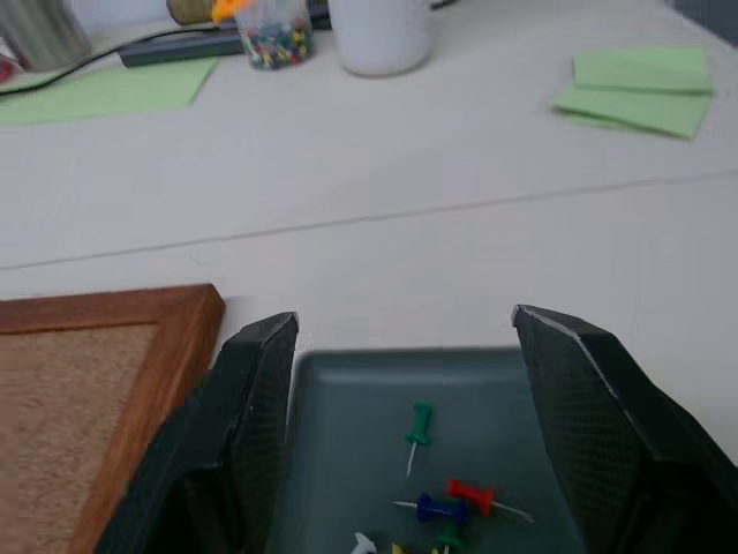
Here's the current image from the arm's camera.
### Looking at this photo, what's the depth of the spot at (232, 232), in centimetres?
In this image, the depth of the spot at (232, 232) is roughly 26.4cm.

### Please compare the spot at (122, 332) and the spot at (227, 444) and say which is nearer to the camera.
Checking the spot at (122, 332) against the spot at (227, 444), the one with less depth is the spot at (227, 444).

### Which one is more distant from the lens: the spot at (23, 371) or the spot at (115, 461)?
Comparing the spot at (115, 461) and the spot at (23, 371), the more distant object is the spot at (23, 371).

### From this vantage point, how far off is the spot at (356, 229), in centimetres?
Relative to the camera, the spot at (356, 229) sits at a depth of 25.2cm.

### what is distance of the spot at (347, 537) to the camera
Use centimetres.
The spot at (347, 537) lies at roughly 15.2cm from the camera.

